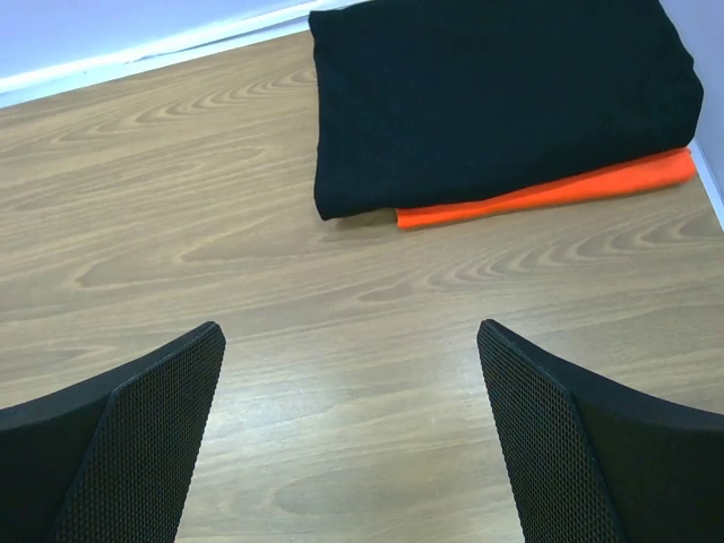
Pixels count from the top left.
Determine whether the spot at <249, 223> or the spot at <525, 152> is closer to the camera.
A) the spot at <249, 223>
B) the spot at <525, 152>
B

distance from the spot at <540, 233> to the spot at <577, 181>?
A) 0.05 m
B) 0.03 m
C) 0.09 m
D) 0.01 m
A

need distance the spot at <377, 499> to the spot at <509, 199>
A) 0.25 m
B) 0.13 m
A

How far is the spot at <428, 26> from me, looking through this camera?
A) 0.40 m
B) 0.18 m
A

Find the depth of the spot at <577, 181>.
A) 0.16 m
B) 0.76 m
C) 0.07 m
D) 0.35 m
D

